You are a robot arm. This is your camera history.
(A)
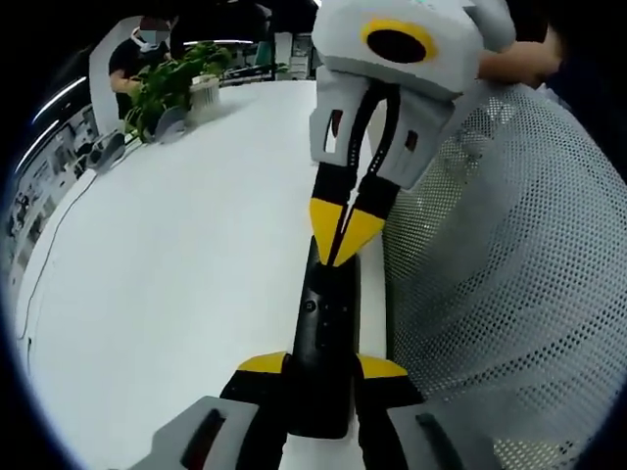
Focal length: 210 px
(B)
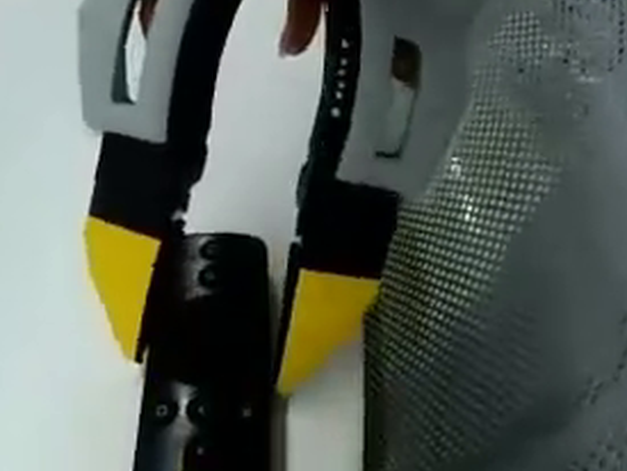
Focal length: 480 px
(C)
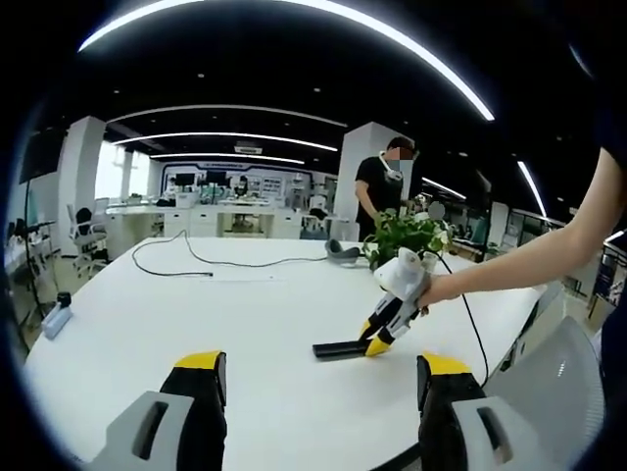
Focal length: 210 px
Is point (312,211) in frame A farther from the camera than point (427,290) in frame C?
No
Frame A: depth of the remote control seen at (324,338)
0.124 m
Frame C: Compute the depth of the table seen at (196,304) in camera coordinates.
0.422 m
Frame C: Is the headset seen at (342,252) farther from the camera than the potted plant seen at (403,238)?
Yes
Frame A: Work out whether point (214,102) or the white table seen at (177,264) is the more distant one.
Point (214,102)
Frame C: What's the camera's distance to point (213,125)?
3.338 m
